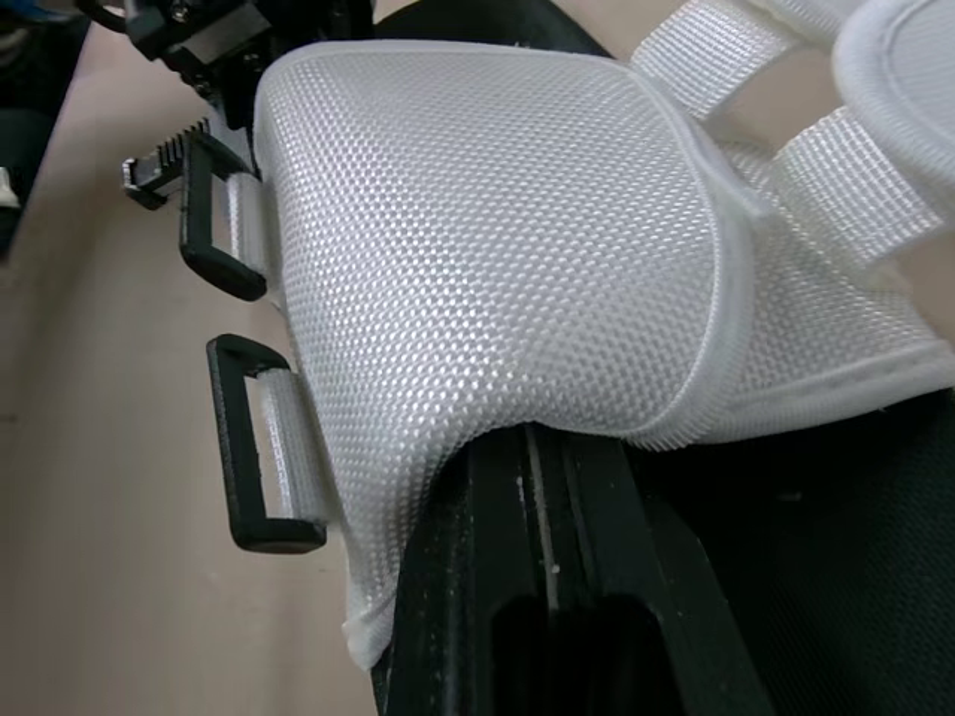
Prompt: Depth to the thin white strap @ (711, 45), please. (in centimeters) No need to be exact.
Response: Approx. 12cm

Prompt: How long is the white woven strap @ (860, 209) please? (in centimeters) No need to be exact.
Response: Approx. 3cm

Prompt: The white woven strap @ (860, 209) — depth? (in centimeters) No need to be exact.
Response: Approx. 9cm

